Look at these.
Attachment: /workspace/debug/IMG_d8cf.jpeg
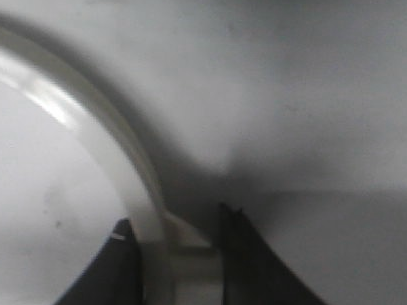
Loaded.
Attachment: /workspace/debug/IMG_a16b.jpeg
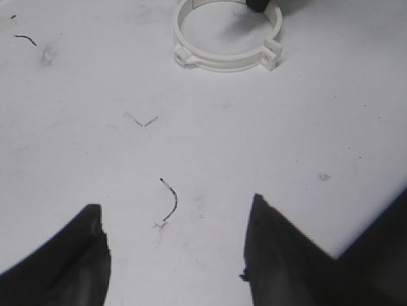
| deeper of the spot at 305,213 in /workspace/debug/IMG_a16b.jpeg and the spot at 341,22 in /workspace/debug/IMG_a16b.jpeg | spot at 341,22 in /workspace/debug/IMG_a16b.jpeg |
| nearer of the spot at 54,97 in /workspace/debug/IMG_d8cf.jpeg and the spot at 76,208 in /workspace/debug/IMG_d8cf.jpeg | spot at 54,97 in /workspace/debug/IMG_d8cf.jpeg |
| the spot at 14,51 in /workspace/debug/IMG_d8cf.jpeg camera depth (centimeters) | 9.6 |
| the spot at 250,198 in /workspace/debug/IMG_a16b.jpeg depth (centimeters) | 38.4 |
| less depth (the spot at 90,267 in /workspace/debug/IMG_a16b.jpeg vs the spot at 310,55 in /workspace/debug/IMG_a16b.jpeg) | spot at 90,267 in /workspace/debug/IMG_a16b.jpeg |
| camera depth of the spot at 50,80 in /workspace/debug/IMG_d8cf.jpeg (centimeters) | 9.6 |
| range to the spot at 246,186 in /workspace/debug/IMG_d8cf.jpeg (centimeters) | 12.5 |
